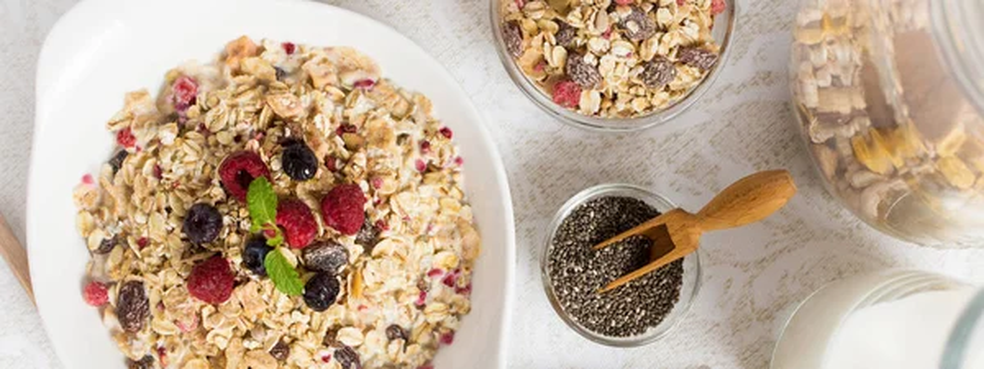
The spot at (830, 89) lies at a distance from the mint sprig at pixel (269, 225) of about 0.221 meters.
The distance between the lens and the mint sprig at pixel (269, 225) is 0.580 meters.
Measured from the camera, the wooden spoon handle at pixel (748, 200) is 0.571 meters away.
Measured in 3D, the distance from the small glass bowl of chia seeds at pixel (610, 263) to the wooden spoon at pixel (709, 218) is 0.055 meters.
